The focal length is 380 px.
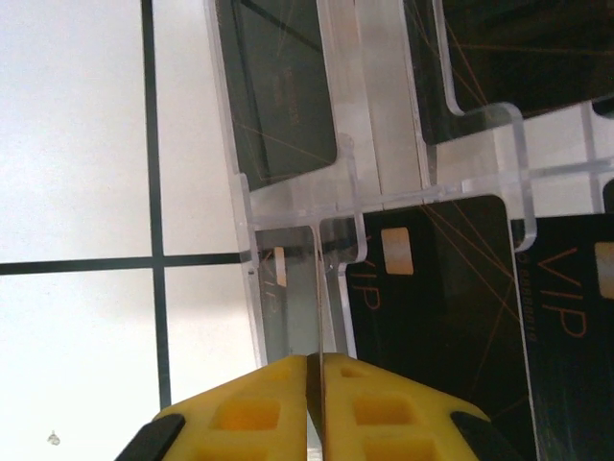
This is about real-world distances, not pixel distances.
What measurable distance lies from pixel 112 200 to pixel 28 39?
0.059 m

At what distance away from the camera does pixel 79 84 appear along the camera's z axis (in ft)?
0.416

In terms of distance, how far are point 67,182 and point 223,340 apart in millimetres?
75

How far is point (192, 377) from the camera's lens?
13.2 cm

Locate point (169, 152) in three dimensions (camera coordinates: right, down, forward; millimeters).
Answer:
(-47, -28, 130)

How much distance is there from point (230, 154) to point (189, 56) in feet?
0.120

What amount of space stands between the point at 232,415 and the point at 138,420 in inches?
3.19

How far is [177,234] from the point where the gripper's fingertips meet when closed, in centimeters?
6.9

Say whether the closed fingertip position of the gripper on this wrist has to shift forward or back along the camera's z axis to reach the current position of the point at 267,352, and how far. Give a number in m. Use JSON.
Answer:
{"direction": "forward", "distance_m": 0.041}

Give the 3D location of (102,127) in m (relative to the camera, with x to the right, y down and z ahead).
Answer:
(-0.069, -0.036, 0.128)

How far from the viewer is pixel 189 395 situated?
13.2 cm

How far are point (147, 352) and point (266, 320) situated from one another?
1.69 inches

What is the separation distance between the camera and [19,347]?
0.126 m

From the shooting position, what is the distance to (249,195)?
0.129 m

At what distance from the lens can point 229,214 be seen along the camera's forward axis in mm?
133

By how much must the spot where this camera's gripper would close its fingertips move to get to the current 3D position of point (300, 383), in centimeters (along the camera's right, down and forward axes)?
(-0.3, -0.5, -1.9)

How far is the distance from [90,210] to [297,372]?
0.094 m

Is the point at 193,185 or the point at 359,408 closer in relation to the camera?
the point at 359,408

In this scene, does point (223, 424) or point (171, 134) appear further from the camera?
point (171, 134)

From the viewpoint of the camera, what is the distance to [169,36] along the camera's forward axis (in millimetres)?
130

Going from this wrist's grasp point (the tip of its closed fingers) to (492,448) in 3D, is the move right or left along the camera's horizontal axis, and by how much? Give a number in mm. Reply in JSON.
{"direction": "right", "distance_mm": 25}

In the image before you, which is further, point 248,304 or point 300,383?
point 248,304

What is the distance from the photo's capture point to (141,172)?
5.09 inches

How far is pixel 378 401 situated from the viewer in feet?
0.231

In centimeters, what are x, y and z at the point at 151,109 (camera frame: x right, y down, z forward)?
(-5.3, -4.3, 12.9)
